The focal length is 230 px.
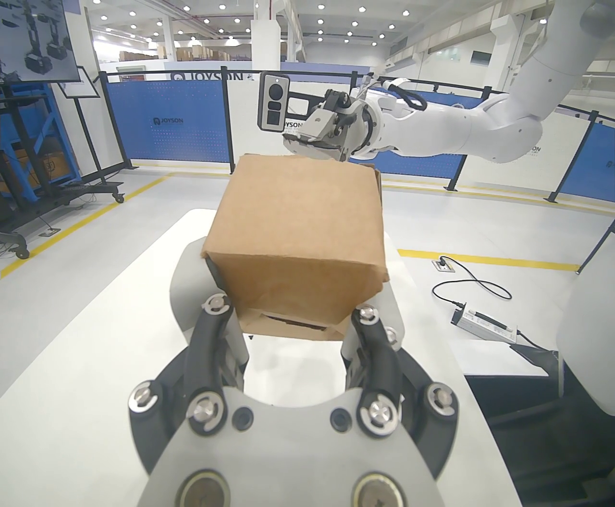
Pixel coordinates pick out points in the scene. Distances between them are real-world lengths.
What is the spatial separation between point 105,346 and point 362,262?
1.267ft

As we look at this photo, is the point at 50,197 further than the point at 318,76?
No

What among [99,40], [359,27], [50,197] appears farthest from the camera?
[359,27]

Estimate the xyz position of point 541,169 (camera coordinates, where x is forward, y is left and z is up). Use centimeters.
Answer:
(260.7, -306.9, 108.9)

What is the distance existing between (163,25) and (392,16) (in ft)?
15.266

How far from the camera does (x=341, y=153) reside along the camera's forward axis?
0.880ft

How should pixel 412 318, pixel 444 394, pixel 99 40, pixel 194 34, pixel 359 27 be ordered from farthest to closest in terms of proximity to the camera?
pixel 359 27
pixel 194 34
pixel 99 40
pixel 412 318
pixel 444 394

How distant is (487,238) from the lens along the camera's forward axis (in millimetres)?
1875

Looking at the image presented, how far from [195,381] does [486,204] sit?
3.310 m

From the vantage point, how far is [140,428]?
0.199 ft

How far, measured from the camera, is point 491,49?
12.211 ft

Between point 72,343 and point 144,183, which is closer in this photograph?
point 72,343

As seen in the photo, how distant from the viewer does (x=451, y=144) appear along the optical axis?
1.164ft

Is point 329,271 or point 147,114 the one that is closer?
point 329,271

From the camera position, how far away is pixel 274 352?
12.92 inches

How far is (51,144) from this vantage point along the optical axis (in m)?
2.104

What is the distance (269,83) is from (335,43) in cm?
683.3

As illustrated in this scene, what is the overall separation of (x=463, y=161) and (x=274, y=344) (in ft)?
11.190

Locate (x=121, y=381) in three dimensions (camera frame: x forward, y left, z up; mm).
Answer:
(273, 214, -154)

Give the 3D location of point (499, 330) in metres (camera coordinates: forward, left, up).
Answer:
(1.035, -0.975, -0.343)

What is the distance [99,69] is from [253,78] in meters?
1.859

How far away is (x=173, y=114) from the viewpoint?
2.692 metres

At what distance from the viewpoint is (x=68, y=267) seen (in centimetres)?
134.9
